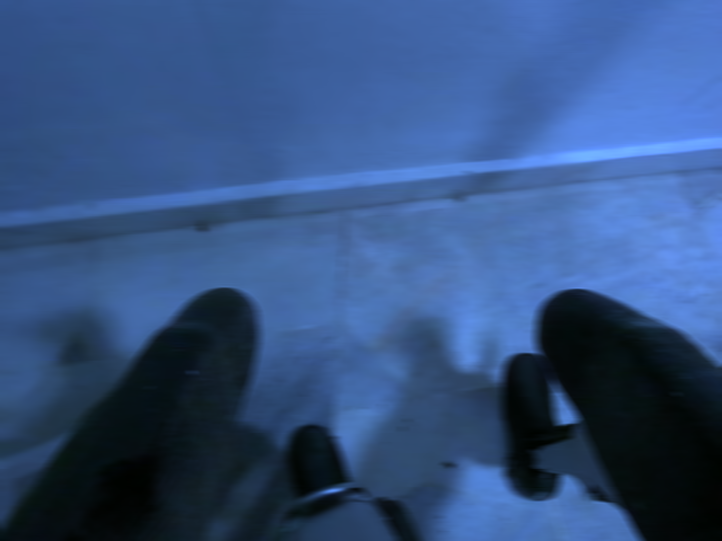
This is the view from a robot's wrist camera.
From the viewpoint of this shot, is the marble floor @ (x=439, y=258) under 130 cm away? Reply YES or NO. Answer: YES
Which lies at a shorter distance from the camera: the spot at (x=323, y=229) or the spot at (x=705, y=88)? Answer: the spot at (x=705, y=88)
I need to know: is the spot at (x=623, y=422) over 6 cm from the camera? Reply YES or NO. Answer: YES
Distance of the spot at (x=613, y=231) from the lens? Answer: roughly 72.8 cm
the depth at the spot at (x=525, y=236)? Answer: roughly 71.2 cm
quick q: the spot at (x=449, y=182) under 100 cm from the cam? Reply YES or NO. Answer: YES
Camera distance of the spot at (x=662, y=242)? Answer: roughly 73.3 cm
